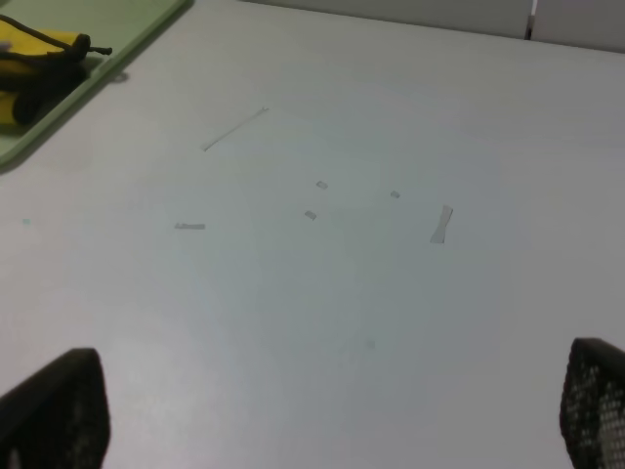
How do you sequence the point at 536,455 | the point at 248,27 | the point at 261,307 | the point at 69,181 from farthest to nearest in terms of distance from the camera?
the point at 248,27
the point at 69,181
the point at 261,307
the point at 536,455

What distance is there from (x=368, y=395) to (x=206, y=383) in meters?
0.110

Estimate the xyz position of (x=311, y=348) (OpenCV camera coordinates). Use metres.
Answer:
(-0.003, 0.078, 0.413)

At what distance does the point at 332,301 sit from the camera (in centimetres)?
43.8

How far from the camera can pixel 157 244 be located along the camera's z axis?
0.498m

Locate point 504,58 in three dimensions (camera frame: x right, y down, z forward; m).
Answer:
(0.197, -0.185, 0.624)

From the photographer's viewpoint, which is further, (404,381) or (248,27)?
(248,27)

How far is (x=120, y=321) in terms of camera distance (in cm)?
44.9

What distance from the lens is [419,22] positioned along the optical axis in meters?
0.685

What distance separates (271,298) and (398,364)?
4.28 inches

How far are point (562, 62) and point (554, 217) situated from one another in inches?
8.64

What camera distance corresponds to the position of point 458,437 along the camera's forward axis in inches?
14.19

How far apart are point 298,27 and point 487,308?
434 mm

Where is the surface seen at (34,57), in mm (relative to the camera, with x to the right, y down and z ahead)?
(-285, -182, 612)

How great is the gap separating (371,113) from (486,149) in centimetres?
11.9

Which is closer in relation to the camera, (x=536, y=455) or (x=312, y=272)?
(x=536, y=455)

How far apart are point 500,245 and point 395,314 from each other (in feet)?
0.340

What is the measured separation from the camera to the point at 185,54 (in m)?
0.691

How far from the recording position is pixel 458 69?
2.030 feet

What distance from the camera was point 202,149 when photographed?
575 mm

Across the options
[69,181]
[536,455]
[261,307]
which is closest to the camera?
[536,455]

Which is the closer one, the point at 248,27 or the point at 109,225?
the point at 109,225

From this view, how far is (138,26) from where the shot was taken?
736mm
